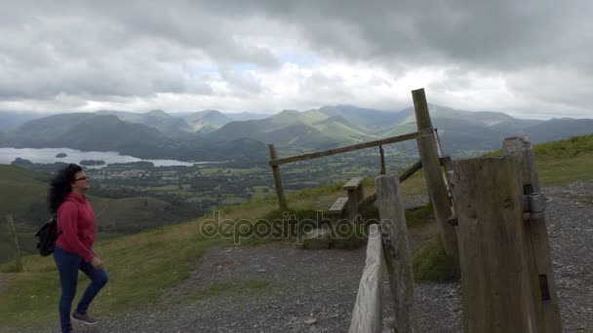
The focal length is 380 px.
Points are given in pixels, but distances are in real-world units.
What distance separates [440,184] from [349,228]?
10.8 feet

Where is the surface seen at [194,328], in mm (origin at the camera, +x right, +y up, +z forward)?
(-1573, -2506, 5812)

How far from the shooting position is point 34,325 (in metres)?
7.08

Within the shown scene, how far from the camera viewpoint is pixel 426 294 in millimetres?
5566

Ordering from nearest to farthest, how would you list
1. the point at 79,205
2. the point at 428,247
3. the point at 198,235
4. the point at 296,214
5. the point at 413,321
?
the point at 413,321 < the point at 79,205 < the point at 428,247 < the point at 296,214 < the point at 198,235

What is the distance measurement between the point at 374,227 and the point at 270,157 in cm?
632

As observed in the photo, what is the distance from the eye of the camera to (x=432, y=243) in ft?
21.7

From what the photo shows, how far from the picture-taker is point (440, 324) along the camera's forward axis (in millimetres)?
4797

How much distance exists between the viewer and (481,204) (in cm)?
229

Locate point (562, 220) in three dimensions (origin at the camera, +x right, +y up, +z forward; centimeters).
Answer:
(551, -112, 780)

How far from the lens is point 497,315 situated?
232 cm

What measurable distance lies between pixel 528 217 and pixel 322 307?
3.91 metres

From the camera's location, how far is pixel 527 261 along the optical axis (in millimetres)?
2713

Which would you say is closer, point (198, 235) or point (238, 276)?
point (238, 276)

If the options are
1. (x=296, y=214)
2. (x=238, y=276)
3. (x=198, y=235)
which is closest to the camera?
(x=238, y=276)

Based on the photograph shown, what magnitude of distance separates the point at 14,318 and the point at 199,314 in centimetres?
449

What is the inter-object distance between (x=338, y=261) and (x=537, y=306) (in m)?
5.47

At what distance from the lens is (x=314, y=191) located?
16172 mm

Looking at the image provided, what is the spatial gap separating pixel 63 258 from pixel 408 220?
7.18 metres

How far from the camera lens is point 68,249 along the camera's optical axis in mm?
5320

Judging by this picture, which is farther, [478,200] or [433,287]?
[433,287]

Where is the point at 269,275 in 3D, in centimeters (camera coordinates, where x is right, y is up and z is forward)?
(-57, -230, 796)

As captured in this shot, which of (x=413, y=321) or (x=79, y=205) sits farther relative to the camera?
(x=79, y=205)
